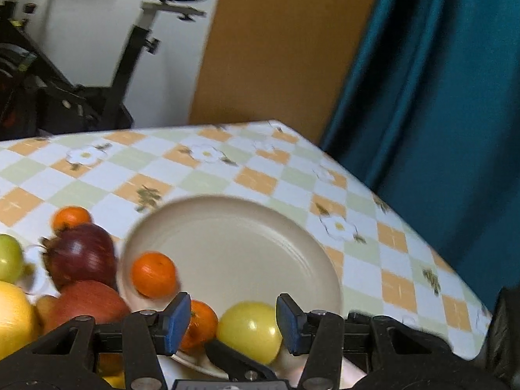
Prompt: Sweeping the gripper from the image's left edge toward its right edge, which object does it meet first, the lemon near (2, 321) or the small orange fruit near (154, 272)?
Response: the lemon

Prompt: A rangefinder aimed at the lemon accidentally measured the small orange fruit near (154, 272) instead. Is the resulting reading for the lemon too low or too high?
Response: too high

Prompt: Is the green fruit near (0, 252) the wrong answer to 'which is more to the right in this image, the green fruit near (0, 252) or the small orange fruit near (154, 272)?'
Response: yes

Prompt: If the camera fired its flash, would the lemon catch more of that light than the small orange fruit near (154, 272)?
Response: yes

